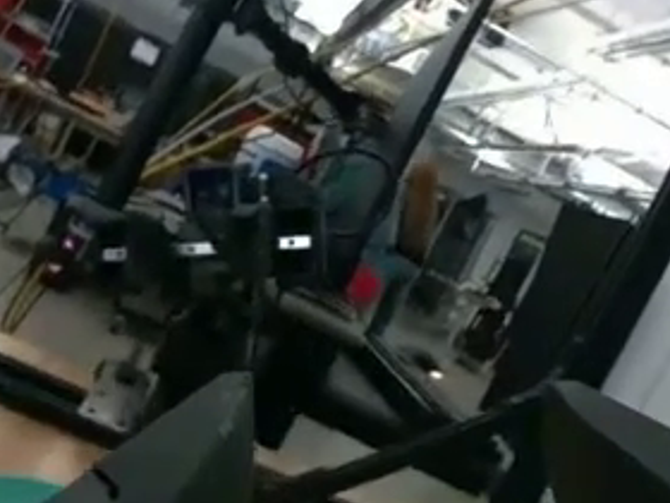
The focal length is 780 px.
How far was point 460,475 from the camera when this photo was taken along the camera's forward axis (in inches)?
34.45

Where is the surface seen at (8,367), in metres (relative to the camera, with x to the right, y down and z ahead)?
(-0.313, 0.112, 0.741)

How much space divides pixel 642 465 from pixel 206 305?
63.9 cm

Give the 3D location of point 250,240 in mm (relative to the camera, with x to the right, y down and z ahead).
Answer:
(-69, -9, 638)

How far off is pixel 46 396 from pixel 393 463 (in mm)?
352

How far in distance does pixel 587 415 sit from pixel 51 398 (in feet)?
2.301

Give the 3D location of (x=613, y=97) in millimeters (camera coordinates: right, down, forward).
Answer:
(1714, -946, 4764)

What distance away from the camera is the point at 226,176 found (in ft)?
2.048

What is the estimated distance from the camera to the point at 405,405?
3.905 feet

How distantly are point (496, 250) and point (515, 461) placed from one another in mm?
3898

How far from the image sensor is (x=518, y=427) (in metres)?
0.823

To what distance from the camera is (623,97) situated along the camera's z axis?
4756mm

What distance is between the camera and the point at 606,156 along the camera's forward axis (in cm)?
484.4

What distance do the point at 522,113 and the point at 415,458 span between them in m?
4.370

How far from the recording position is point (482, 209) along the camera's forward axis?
468.2cm

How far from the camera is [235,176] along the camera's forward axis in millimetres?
619

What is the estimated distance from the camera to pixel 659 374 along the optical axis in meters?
3.983

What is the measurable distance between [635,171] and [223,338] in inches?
181.55
